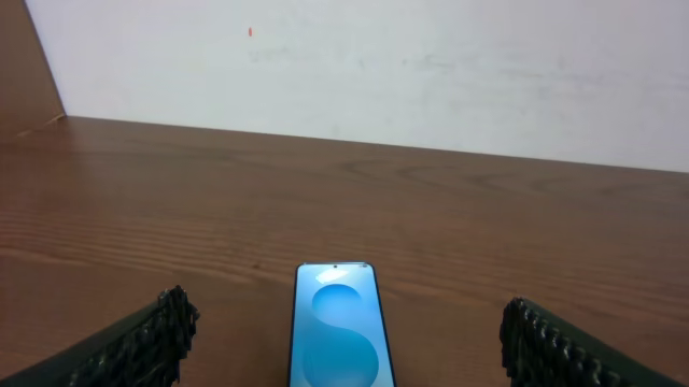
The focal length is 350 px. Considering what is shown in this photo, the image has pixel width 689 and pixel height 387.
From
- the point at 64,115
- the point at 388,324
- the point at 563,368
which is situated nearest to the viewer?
the point at 563,368

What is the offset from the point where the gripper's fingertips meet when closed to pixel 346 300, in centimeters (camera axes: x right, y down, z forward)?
(0.0, 5.8, 20.6)

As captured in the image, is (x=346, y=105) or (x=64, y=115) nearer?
(x=346, y=105)

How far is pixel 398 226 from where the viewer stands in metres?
0.415

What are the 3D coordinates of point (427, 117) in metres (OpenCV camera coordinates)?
(0.135, -0.128, 0.589)

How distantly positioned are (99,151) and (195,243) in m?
0.293

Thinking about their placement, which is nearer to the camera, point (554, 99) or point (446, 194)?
point (446, 194)

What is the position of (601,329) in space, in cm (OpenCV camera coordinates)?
(22.2, 11.9, 30.3)

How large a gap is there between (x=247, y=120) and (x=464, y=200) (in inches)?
15.20

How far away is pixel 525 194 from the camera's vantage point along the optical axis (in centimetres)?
50.1

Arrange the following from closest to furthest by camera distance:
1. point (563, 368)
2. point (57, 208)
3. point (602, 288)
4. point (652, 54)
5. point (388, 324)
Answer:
point (563, 368), point (388, 324), point (602, 288), point (57, 208), point (652, 54)

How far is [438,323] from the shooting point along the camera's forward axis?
299mm

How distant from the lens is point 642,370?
0.060 meters

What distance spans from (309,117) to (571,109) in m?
0.433

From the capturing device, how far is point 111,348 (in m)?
0.066

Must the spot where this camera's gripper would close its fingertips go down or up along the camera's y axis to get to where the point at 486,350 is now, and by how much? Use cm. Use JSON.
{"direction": "down", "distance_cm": 9.3}

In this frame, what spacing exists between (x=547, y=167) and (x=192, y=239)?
1.819 feet

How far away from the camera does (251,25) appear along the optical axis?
1.747 feet

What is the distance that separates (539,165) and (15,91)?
2.810 feet

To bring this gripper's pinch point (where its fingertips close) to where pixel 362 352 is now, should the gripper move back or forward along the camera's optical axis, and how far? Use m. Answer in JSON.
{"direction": "forward", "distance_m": 0.165}

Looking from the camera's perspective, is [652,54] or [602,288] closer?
[602,288]

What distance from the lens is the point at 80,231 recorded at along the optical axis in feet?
1.201

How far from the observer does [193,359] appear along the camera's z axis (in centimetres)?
25.5

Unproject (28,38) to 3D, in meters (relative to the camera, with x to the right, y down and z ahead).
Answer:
(-0.507, -0.248, 0.551)

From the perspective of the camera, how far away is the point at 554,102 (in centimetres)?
56.5

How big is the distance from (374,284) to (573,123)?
1.583ft

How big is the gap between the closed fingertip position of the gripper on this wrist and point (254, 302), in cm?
23.2
